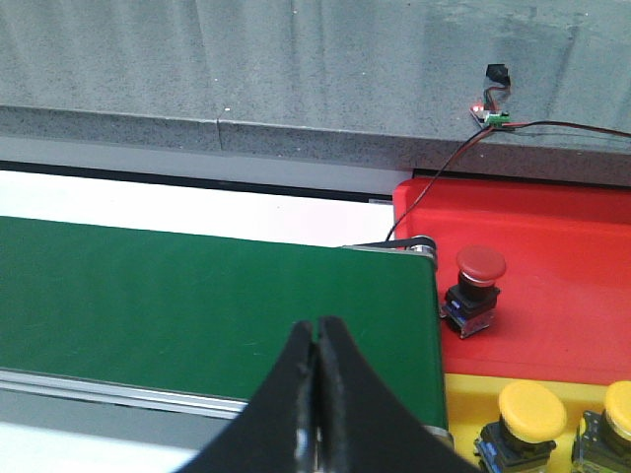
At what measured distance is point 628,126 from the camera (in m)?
0.529

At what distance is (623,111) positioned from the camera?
0.558m

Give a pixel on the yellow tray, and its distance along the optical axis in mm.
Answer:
[457,395], 349 mm

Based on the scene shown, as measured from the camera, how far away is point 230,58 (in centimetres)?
67.5

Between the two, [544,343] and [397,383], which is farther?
[544,343]

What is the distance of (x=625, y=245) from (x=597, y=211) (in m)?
0.045

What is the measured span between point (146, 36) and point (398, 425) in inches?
30.78

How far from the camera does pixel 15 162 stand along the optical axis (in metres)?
0.627

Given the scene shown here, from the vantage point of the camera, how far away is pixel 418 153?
51.7cm

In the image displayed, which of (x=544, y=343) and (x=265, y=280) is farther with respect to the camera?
(x=544, y=343)

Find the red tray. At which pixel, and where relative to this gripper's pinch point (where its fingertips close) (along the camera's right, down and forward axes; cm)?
(571,255), offset (26.2, -0.1, 38.5)

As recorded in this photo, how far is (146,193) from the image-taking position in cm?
58.7

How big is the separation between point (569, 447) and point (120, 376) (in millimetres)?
308

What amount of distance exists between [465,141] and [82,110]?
41.8cm

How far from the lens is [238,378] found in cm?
31.0

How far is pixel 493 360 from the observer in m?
0.401

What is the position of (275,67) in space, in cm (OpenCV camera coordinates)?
(-5.0, -21.1, 65.1)

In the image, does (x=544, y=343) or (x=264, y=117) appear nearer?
(x=544, y=343)

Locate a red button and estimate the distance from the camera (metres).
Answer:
(478,286), 0.382 metres

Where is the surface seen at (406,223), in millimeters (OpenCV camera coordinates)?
(97, -2, 498)
